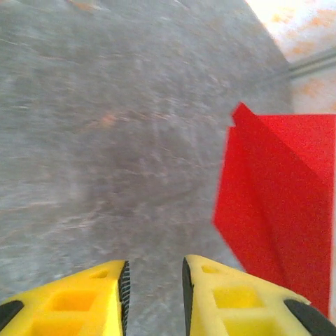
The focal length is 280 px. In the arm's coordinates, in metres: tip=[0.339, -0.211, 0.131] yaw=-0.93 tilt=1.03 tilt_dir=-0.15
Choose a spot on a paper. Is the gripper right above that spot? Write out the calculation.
Paper: pixel (282, 203)
Going straight down, the gripper lands at: (12, 251)
Error right in the image ≈ 0.144 m
Error up in the image ≈ 0.030 m
Image right, in the arm's axes = (cos(yaw), sin(yaw)) = (cos(-0.93), sin(-0.93)) = (0.598, -0.802)
Image up, in the arm's axes = (-sin(yaw), cos(yaw)) = (0.802, 0.598)
Move = error right · image right + error up · image up = 0.144 · (0.598, -0.802) + 0.030 · (0.802, 0.598) = (0.110, -0.098) m
New position = tip + move = (0.339, -0.211) + (0.110, -0.098) = (0.449, -0.309) m
Distance to move = √(0.110² + (-0.098)²) = 0.147 m
Lined up (within 0.02 m)? 0.147 ≥ 0.02, so no
